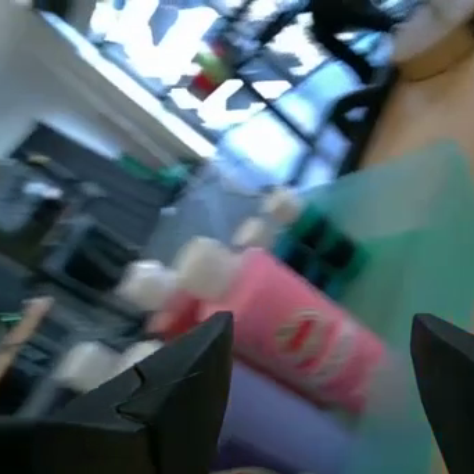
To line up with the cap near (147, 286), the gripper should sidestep left.
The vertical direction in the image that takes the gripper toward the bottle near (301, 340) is down.
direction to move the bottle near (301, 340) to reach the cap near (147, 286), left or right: left
